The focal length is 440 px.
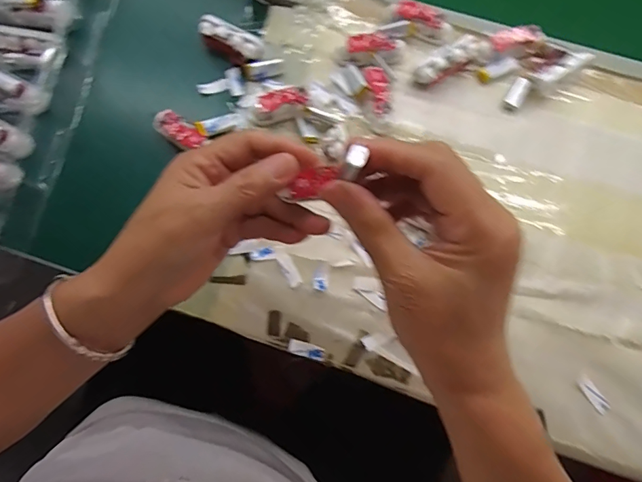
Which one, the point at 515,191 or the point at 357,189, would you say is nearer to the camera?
the point at 357,189

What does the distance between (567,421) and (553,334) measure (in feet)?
0.206

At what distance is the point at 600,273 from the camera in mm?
366

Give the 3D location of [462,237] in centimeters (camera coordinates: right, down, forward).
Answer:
(6.3, -0.2, 20.0)

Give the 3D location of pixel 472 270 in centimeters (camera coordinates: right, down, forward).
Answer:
(6.8, 1.3, 20.1)

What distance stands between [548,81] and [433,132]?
0.100 meters

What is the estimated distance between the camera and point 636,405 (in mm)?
342

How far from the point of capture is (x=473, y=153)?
383 millimetres

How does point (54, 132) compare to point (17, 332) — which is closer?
point (17, 332)

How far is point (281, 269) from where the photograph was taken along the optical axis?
0.359 meters

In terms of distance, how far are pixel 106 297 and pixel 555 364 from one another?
31.8cm

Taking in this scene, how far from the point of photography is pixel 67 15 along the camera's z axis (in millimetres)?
377

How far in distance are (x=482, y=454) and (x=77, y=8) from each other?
1.532 ft

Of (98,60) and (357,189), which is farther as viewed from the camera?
(98,60)

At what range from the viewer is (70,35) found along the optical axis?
0.377 metres

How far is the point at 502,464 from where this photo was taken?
0.782ft

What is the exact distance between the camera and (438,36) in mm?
396

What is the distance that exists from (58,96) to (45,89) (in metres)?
0.010

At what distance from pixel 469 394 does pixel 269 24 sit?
14.22 inches

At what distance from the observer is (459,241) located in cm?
20.1

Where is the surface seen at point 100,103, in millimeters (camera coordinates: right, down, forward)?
(-204, -127, 394)

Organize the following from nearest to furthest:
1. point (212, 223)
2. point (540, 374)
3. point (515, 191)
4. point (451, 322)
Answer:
point (451, 322)
point (212, 223)
point (540, 374)
point (515, 191)

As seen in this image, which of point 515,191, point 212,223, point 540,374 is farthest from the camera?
point 515,191
